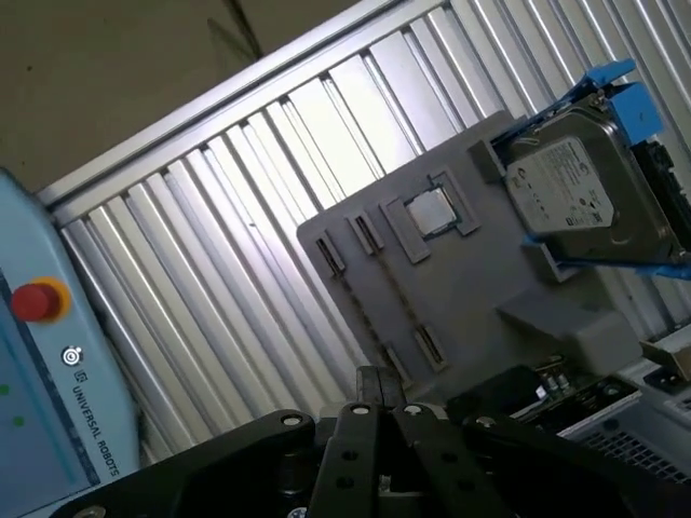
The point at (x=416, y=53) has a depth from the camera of 0.357 m.
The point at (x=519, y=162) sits 0.307 m from the camera.
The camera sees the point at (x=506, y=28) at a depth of 0.356 m.
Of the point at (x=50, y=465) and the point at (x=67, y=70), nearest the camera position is the point at (x=50, y=465).
